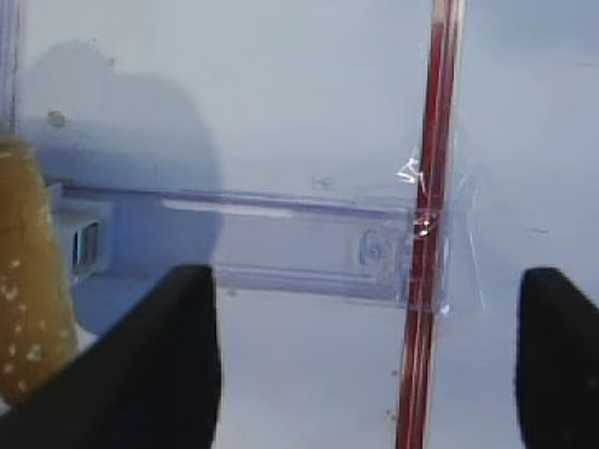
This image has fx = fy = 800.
does the gripper's pointing line pass within 3.8 cm of the red strip
A. Yes
B. No
B

Determine the axial distance between the fingertips and the red strip.
A. 9.7 cm
B. 16.7 cm
C. 5.6 cm
B

